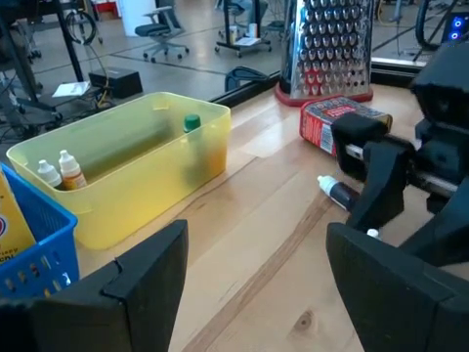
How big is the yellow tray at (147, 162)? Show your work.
Real span: about 17.3 cm
Edges: (54, 198), (229, 132)
Span in the image = sqrt((229 - 54)^2 + (198 - 132)^2) = 187 px
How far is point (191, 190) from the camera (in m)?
0.322
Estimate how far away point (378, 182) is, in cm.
21.9
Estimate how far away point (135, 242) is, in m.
0.268
